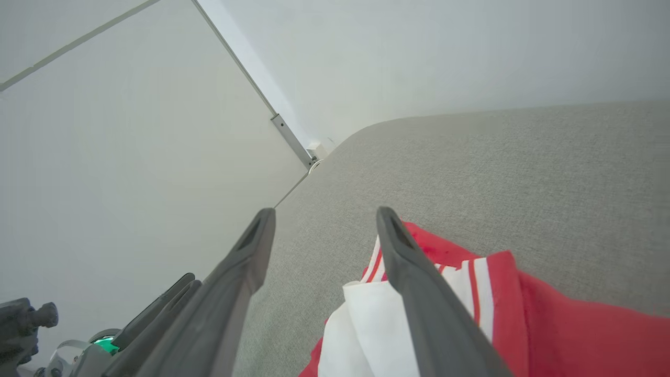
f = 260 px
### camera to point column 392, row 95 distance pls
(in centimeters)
around 64.5 centimeters

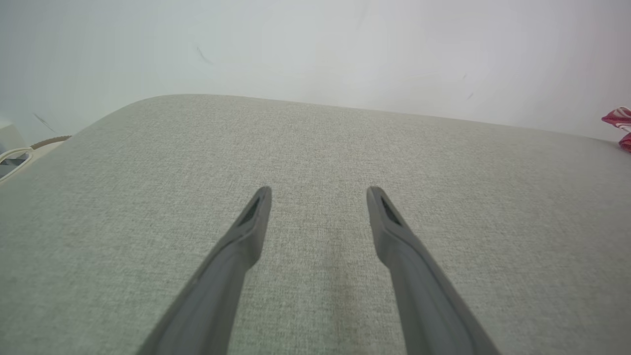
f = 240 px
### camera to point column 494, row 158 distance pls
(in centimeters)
around 24.5 centimeters

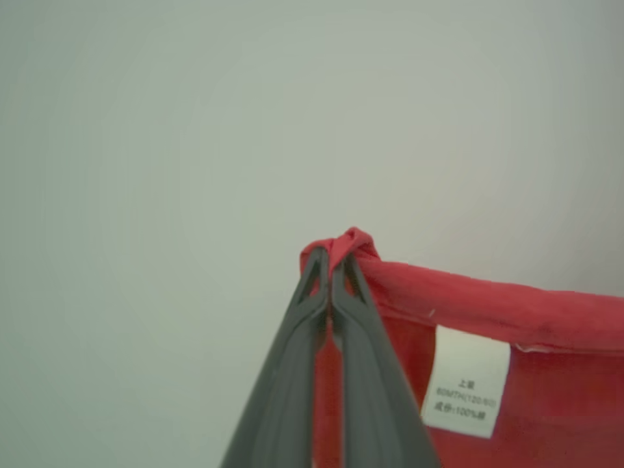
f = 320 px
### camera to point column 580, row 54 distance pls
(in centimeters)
around 35.0 centimeters

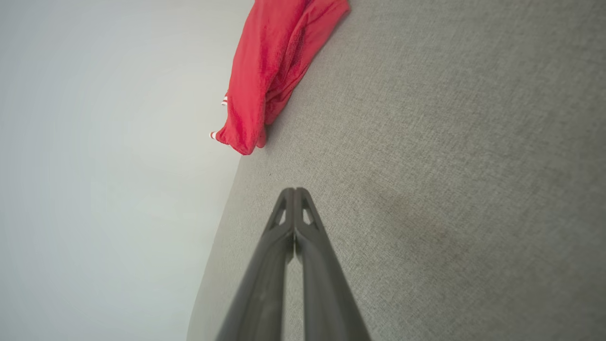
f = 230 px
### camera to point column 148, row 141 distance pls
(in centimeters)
around 53.1 centimeters

